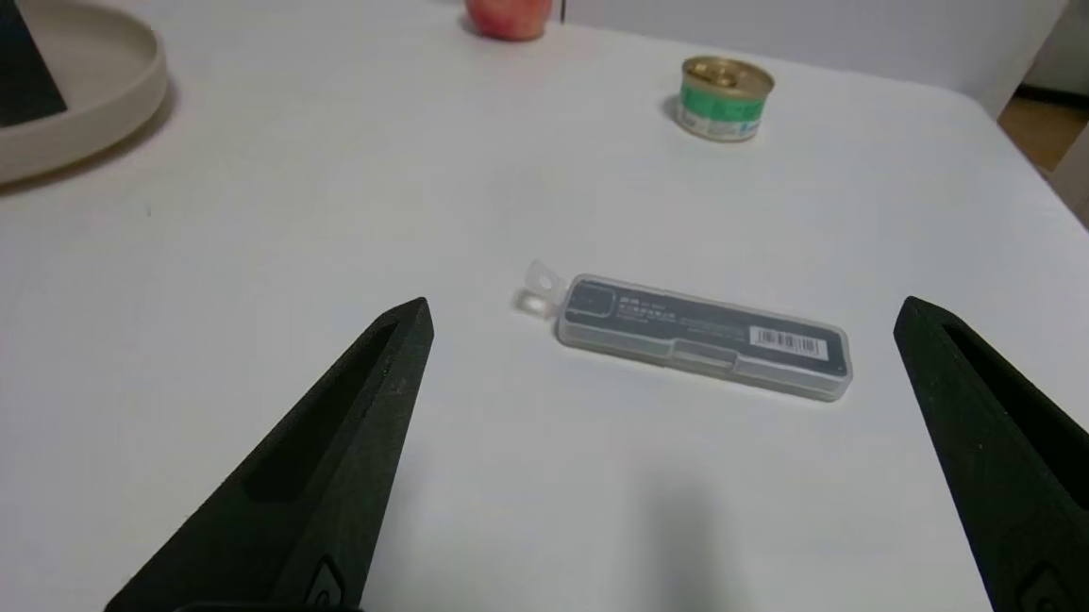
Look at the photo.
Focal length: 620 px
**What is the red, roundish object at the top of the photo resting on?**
It is resting on the white tabletop.

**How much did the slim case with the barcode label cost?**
The photo doesn't show a price, so I can't tell what it cost.

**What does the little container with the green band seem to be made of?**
It seems to be made of metal, with a shiny gold-coloured top.

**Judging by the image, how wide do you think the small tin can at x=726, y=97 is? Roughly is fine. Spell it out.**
Six centimetres.

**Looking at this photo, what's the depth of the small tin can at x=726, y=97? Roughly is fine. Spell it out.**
Forty-two centimetres.

